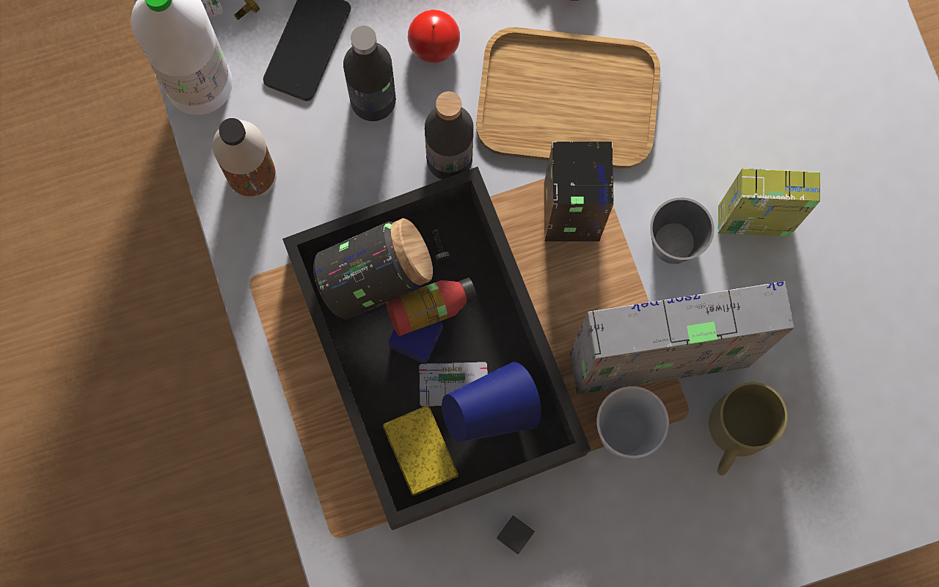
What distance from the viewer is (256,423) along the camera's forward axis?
2781 mm

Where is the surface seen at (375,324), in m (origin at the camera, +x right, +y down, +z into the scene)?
(-0.120, 0.040, 2.083)

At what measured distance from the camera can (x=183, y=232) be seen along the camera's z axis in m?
2.845

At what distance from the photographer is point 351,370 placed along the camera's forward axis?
2071mm

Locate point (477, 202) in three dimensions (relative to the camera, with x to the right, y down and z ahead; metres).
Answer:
(0.010, -0.115, 2.078)

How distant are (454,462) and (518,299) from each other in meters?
0.220

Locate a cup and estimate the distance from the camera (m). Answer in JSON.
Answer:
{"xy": [632, 422], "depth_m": 2.059}

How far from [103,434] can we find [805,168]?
1304mm

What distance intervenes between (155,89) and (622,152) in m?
1.090

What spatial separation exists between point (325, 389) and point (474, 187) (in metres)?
0.317

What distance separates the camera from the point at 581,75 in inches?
84.64

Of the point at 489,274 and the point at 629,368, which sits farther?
the point at 489,274

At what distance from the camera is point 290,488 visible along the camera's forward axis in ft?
6.706

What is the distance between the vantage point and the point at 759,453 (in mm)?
2058

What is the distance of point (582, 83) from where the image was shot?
7.047ft

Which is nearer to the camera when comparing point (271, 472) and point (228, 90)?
point (228, 90)

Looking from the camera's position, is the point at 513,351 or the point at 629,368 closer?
the point at 629,368

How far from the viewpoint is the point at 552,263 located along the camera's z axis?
2103 mm
